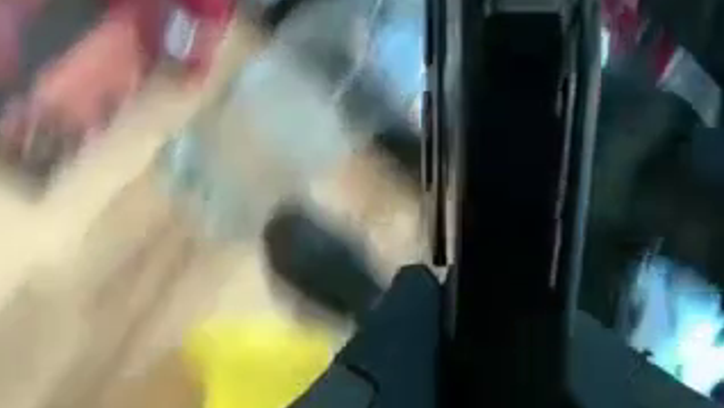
Between the spot at column 33, row 386 and the spot at column 190, row 17, the one lying at greater depth is the spot at column 190, row 17.
The camera depth at the spot at column 142, row 46 is 20.6 inches.
Measured from the camera, the spot at column 533, row 165 is 2.6 inches away.
The spot at column 121, row 402 appears at a camera distance of 15.0 inches.
The distance from the camera to the spot at column 367, row 49 is 17.5 inches.
From where the picture was taken, the spot at column 33, row 101 is about 17.0 inches away.
The spot at column 142, row 46 and the spot at column 533, row 165 are 19.7 inches apart.
Between the spot at column 33, row 101 and the spot at column 33, row 386, the distance is 6.6 inches.
